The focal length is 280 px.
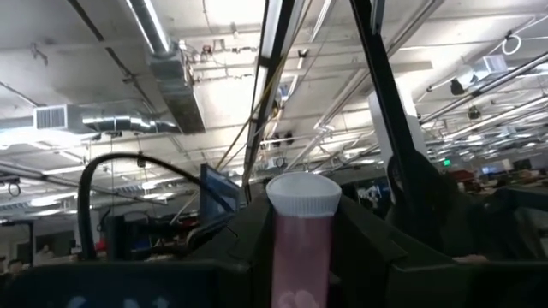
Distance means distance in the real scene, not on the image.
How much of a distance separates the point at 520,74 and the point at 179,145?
478.2 centimetres

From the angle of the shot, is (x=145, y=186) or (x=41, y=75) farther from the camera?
(x=145, y=186)

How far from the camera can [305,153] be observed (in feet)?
16.528

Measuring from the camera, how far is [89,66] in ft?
8.565

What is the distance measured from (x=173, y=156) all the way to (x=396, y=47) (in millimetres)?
3574

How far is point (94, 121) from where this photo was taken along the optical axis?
304.3 cm

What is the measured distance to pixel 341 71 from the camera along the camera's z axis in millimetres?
3352

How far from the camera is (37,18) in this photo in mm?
2084

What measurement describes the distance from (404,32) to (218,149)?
3121 mm

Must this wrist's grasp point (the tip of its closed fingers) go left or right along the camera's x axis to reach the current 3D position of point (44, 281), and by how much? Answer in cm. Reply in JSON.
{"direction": "left", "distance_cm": 4.0}

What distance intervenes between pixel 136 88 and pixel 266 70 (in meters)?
1.605

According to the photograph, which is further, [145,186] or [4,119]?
[145,186]

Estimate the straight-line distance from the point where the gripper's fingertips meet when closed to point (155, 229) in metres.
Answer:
0.924

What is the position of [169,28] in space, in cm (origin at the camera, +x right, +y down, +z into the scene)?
(-90.6, -108.8, 234.1)

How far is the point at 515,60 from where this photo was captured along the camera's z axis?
3.528 meters

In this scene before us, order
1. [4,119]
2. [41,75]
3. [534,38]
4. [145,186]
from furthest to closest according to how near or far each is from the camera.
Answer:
[145,186], [534,38], [4,119], [41,75]

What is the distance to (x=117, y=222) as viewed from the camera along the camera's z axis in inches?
31.15

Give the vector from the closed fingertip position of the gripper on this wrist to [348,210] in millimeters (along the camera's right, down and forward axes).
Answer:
(12, -2, -22)

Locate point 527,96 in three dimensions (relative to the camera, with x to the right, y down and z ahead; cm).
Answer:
(407.2, -97.7, 444.2)

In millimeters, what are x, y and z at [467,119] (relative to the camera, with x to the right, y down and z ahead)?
(3328, -650, 4795)

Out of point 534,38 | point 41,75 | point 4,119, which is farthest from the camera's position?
point 534,38

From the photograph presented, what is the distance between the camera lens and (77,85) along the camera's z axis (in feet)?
9.191

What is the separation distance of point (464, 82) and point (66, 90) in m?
4.915

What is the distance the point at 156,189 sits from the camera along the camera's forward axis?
14.615ft

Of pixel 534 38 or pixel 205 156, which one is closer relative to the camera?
pixel 534 38

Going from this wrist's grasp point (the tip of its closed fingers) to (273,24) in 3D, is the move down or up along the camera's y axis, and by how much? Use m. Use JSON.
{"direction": "up", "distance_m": 0.893}

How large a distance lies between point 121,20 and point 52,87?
1.202m
